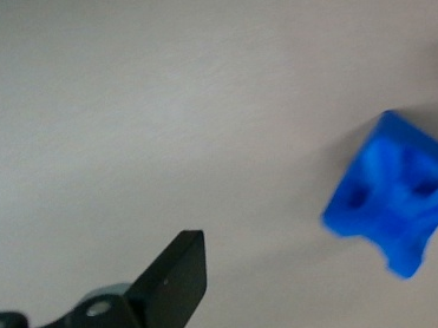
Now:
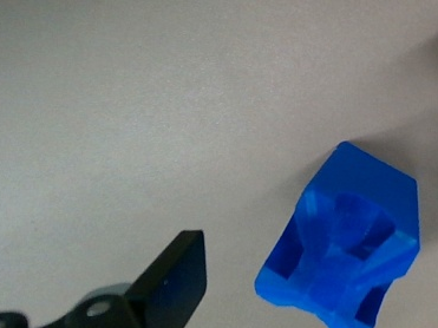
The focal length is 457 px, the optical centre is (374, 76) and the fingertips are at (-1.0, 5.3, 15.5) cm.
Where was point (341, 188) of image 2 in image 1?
[401, 141]
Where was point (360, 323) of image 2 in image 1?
[414, 254]
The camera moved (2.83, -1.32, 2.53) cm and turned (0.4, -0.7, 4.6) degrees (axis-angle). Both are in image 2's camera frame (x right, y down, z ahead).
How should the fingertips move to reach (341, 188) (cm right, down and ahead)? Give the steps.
In image 1: (401, 141)
Lens distortion: small
Without the rotation = (401, 141) rotated by (-0.4, 0.7, -4.6) degrees = (412, 142)
Parallax in x = 412 − 341 = 71 px
Pixels from centre = 412 − 374 = 38 px
Depth = (focal length × move right − pixels from centre × move ahead) / parallax = (457 × 2.83 − 38 × 2.53) / 71 = (1293.31 − 96.14) / 71 = 1197.17 / 71 = 16.9 cm
Right of the camera = (x − centre x) × depth / focal length = (341 − 374) × 16.9 / 457 = -1.2 cm
Down from the camera = (y − centre y) × depth / focal length = (188 − 76) × 16.9 / 457 = 4.1 cm
Offset = (right, down, depth) − fingertips = (-1.2, 4.1, 16.9) − (-1.0, 5.3, 15.5) = (-0.2, -1.2, 1.4) cm
Is that point where the fingertips would close? maybe
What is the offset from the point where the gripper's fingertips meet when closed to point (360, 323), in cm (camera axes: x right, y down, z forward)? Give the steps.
In image 1: (414, 254)
Lens distortion: small
Without the rotation = (414, 254) rotated by (-0.4, 0.7, -4.6) degrees = (434, 254)
Parallax in x = 434 − 360 = 74 px
Pixels from centre = 434 − 374 = 60 px
Depth = (focal length × move right − pixels from centre × move ahead) / parallax = (457 × 2.83 − 60 × 2.53) / 74 = (1293.31 − 151.8) / 74 = 1141.51 / 74 = 15.4 cm
Right of the camera = (x − centre x) × depth / focal length = (360 − 374) × 15.4 / 457 = -0.5 cm
Down from the camera = (y − centre y) × depth / focal length = (323 − 76) × 15.4 / 457 = 8.3 cm
Offset = (right, down, depth) − fingertips = (-0.5, 8.3, 15.4) − (-1.0, 5.3, 15.5) = (0.5, 3.0, -0.1) cm
Is that point where the fingertips would close? no
